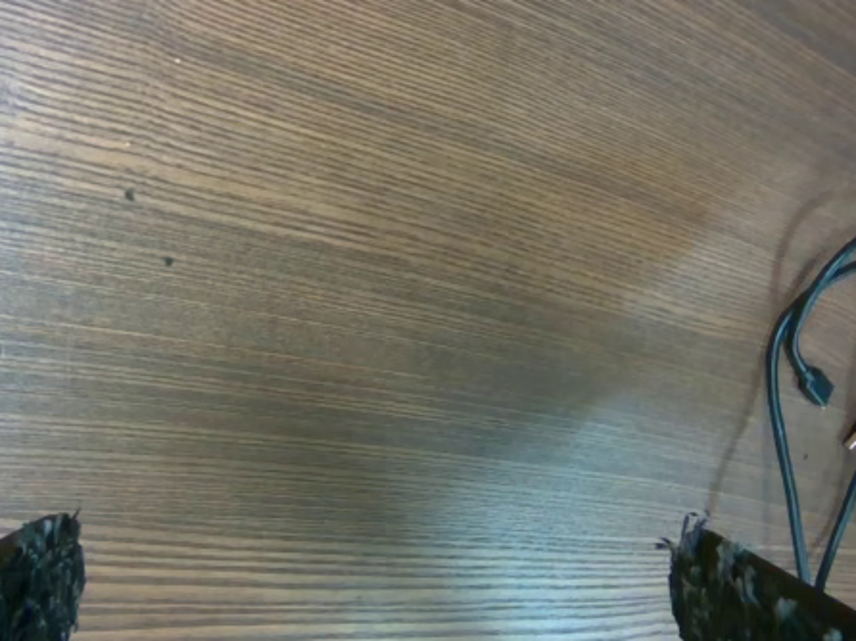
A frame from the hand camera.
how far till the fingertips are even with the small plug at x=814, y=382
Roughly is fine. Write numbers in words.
Twenty-four centimetres
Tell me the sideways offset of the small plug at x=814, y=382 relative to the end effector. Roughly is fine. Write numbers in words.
Twenty-five centimetres right
